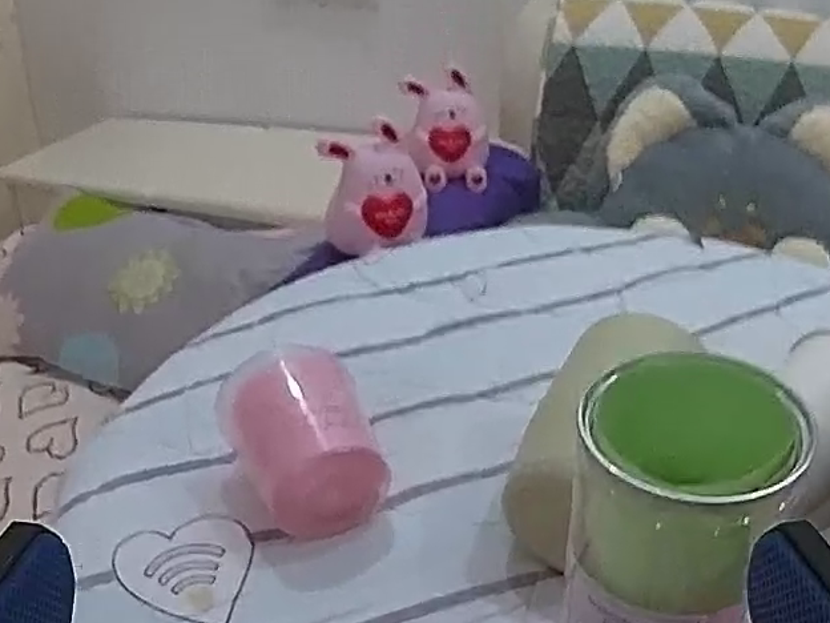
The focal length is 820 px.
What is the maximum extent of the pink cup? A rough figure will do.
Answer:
Approx. 3 inches.
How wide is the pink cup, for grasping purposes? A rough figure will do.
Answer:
Approx. 2 inches.
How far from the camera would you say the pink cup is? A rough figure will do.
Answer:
Approx. 14 inches.
